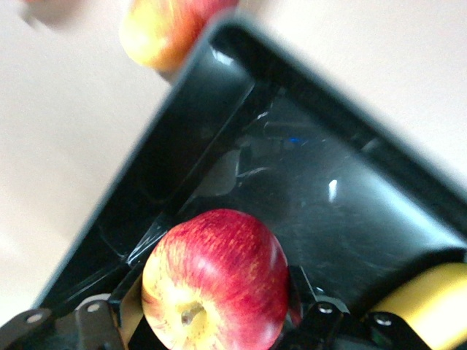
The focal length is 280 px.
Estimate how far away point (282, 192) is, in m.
0.230
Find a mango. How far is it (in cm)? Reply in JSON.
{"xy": [171, 30], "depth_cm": 18.2}
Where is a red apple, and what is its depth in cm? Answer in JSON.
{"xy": [214, 280], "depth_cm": 11.4}
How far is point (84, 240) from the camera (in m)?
0.168
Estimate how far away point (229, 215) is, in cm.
13.6
